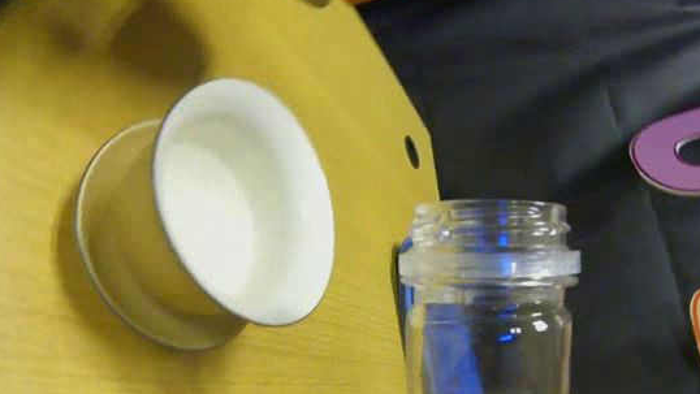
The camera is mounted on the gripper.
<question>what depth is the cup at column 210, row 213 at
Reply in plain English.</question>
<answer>The distance from the camera to the cup at column 210, row 213 is 15 cm.</answer>
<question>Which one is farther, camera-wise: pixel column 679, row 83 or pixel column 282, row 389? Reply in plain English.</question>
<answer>Of pixel column 679, row 83 and pixel column 282, row 389, the one farther from the camera is pixel column 679, row 83.</answer>
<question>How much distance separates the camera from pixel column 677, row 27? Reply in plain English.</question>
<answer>As far as I can tell, pixel column 677, row 27 is 66 cm from the camera.</answer>
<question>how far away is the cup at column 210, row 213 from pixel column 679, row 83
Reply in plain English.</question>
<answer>The estimated distance from the cup at column 210, row 213 to pixel column 679, row 83 is 87 cm.</answer>
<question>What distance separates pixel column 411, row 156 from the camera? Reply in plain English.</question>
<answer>The camera is separated from pixel column 411, row 156 by 67 cm.</answer>
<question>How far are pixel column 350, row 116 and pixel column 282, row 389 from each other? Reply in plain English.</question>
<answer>The segment joining pixel column 350, row 116 and pixel column 282, row 389 has a length of 38 cm.</answer>
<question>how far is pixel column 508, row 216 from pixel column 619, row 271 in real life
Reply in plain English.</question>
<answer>The actual distance between pixel column 619, row 271 and pixel column 508, row 216 is close to 56 cm.</answer>
